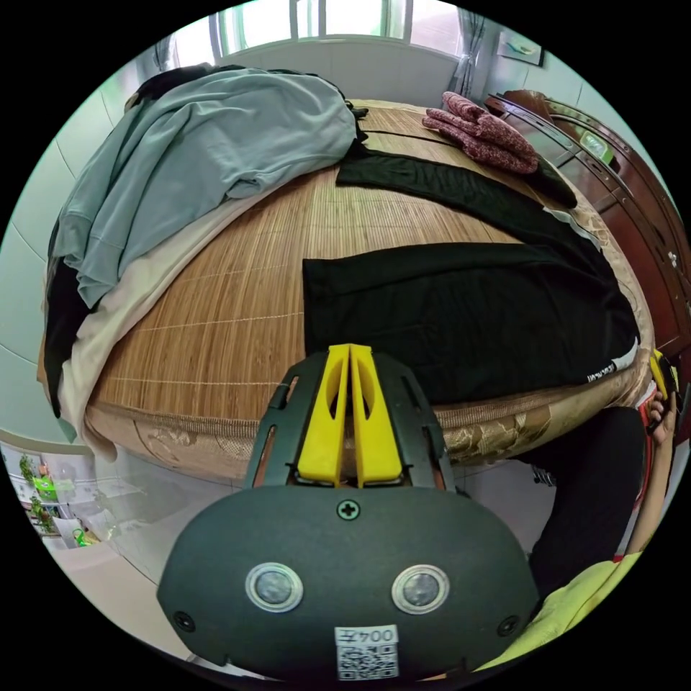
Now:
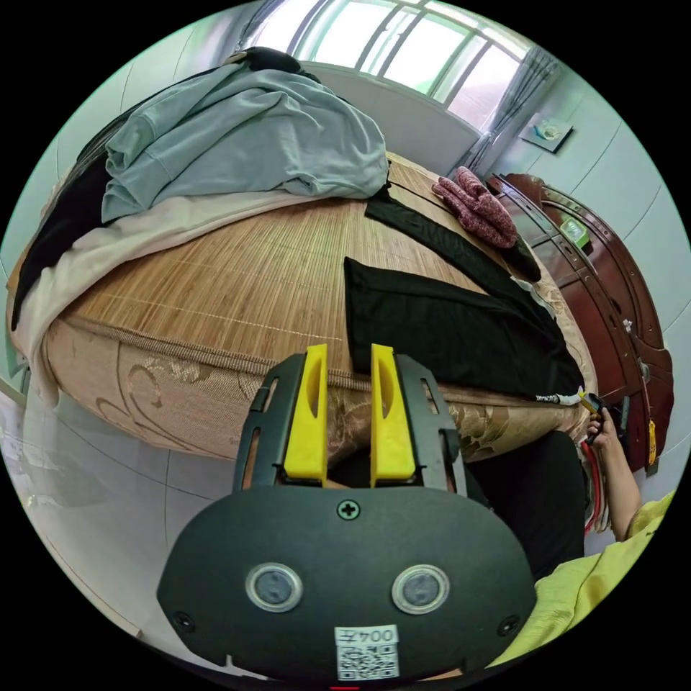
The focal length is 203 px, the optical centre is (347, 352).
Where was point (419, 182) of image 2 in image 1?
[406, 120]
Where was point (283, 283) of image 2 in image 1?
[239, 324]
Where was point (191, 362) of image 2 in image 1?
[181, 430]
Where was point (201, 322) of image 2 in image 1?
[179, 391]
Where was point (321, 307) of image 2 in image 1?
[280, 342]
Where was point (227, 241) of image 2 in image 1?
[186, 288]
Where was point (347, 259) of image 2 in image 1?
[305, 263]
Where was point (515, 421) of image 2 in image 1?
[560, 416]
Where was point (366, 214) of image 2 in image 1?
[338, 182]
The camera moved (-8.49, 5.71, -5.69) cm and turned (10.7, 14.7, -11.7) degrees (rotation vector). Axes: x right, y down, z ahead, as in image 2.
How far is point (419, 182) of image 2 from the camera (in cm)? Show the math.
In image 1: (406, 120)
Lens distortion: too large to triangulate
Depth: about 76.7 cm
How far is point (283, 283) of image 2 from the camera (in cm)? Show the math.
In image 1: (239, 324)
Lens distortion: too large to triangulate
Depth: about 22.8 cm
